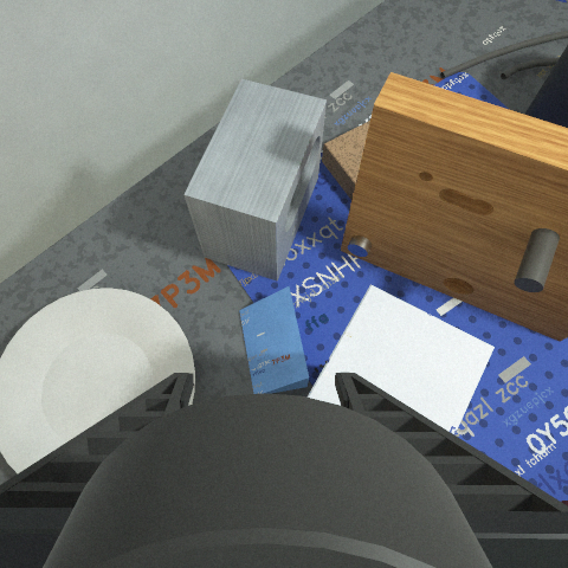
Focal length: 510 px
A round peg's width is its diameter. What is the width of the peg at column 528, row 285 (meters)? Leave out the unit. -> 0.015
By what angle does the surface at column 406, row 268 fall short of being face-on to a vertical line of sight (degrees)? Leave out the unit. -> 90
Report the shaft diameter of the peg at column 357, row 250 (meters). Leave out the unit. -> 0.017
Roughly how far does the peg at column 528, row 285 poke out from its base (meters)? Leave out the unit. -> 0.034
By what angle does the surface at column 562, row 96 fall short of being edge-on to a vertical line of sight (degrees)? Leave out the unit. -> 0
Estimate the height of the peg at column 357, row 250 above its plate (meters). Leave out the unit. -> 0.009
